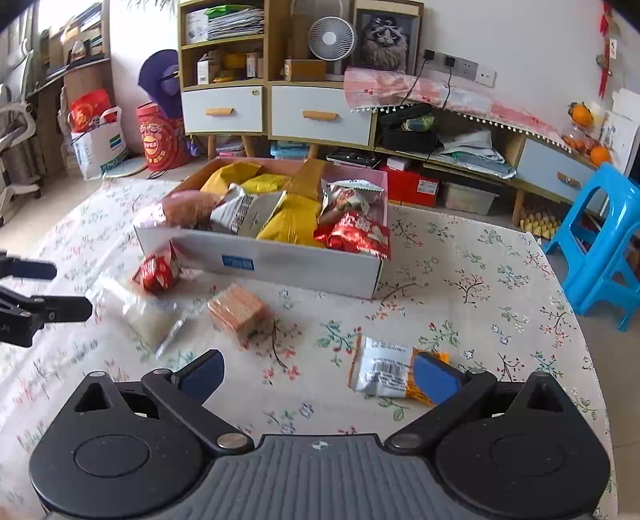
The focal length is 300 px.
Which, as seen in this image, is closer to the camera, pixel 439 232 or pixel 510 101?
pixel 439 232

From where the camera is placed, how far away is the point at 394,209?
387mm

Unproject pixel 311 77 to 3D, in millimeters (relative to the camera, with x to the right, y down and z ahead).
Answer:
(-37, -711, 851)

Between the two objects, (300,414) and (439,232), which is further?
(439,232)

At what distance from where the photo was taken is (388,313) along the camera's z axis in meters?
0.253

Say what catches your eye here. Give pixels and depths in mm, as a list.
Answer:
- orange-brown biscuit pack (239, 313): 215 mm
- cardboard box (304, 265): 249 mm
- barcode (384, 369): 200 mm

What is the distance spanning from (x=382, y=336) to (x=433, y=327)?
1.94 inches

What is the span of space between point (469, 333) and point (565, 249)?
900 mm

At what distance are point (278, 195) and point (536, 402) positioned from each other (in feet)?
0.878

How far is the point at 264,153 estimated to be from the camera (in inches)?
45.46

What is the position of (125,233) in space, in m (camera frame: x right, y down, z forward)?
(-0.264, -0.067, 0.333)

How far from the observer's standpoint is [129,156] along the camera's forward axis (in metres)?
1.411

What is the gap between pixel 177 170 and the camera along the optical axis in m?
1.222

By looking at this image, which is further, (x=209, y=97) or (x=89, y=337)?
(x=209, y=97)

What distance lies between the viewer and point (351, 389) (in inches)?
7.86

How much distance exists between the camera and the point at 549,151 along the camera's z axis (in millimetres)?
750

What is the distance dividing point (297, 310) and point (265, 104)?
96.7cm

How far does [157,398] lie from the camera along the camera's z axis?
69mm
